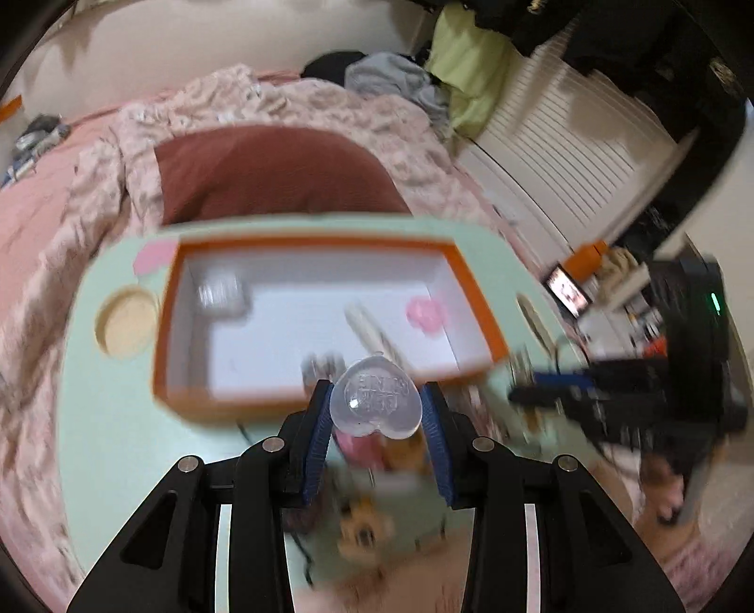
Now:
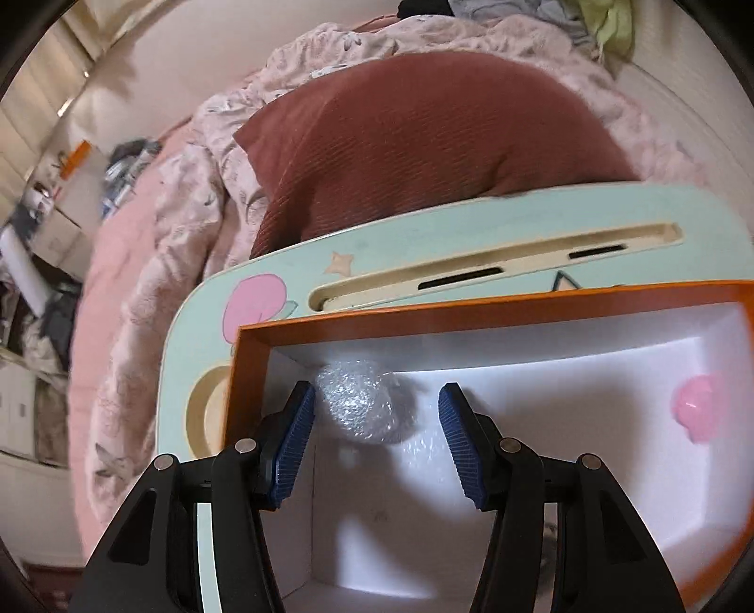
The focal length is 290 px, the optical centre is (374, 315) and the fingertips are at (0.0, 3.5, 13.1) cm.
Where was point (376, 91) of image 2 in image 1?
[260, 147]
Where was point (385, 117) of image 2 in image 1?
[258, 164]
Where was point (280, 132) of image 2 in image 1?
[191, 159]
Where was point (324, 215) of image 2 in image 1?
[208, 212]
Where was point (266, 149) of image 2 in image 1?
[177, 168]
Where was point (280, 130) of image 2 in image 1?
[192, 158]
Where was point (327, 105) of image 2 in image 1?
[229, 151]
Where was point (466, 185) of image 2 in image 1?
[291, 205]
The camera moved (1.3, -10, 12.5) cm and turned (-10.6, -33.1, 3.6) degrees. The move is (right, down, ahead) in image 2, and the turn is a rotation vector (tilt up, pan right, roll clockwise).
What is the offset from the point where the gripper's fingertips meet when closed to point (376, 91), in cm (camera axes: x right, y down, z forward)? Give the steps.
In image 1: (260, 147)
Lens distortion: too large to triangulate
Estimated depth ≈ 14.9 cm
Right of the camera ≈ 0.1 cm
Down from the camera ≈ -14.8 cm
From the fingertips = (right, down, depth) − fingertips = (0.1, -14.8, 14.9) − (0.0, 3.5, 13.1) = (0.1, -18.3, 1.8) cm
Between the fingers? no
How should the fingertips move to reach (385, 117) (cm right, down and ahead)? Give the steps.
In image 1: (258, 164)
Lens distortion: too large to triangulate
Estimated depth ≈ 15.0 cm
Right of the camera ≈ 0.7 cm
Down from the camera ≈ -12.4 cm
From the fingertips = (right, down, depth) − fingertips = (0.7, -12.4, 15.0) − (0.0, 3.5, 13.1) = (0.7, -15.9, 1.9) cm
Between the fingers? no
